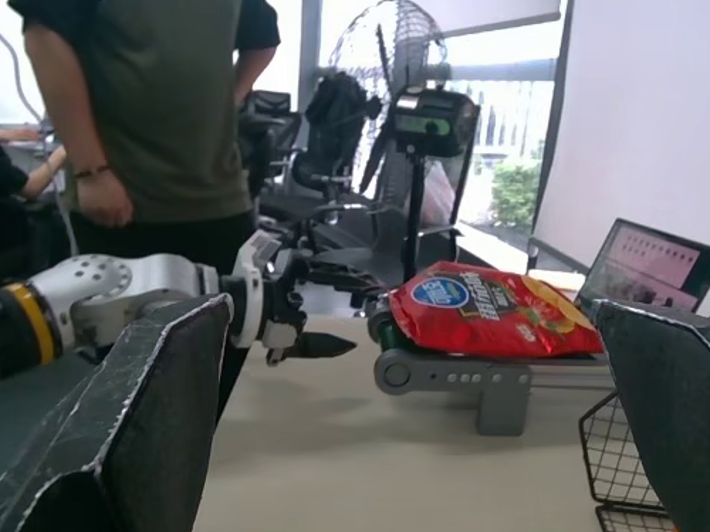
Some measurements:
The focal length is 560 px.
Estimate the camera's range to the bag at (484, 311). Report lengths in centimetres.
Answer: The bag at (484, 311) sits about 49.6 cm away.
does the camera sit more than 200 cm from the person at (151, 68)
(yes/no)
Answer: no
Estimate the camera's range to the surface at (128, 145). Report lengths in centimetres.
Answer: Approximately 101.9 cm.
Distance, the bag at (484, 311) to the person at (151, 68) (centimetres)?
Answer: approx 78.0 cm
